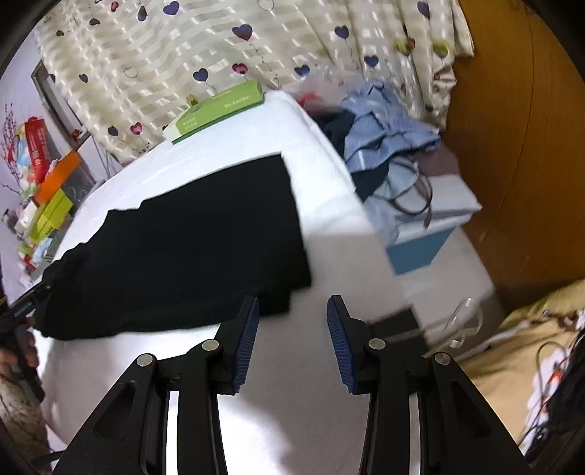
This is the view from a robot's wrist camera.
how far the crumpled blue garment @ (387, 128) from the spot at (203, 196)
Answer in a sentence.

distance from the crumpled blue garment @ (387, 128) to the spot at (203, 196) is roughly 41.0 centimetres

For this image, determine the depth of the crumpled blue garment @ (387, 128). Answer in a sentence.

Looking through the camera, the crumpled blue garment @ (387, 128) is about 40.9 centimetres away.

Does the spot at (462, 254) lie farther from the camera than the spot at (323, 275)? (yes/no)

yes

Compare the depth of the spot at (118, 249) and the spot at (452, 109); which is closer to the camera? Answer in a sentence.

Measured from the camera, the closer of the spot at (118, 249) and the spot at (452, 109) is the spot at (118, 249).

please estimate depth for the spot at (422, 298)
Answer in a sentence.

From the viewpoint of this photo, the spot at (422, 298) is 70.5 centimetres away.

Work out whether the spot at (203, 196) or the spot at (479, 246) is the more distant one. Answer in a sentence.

Of the spot at (203, 196) and the spot at (479, 246), the one with the larger depth is the spot at (479, 246).

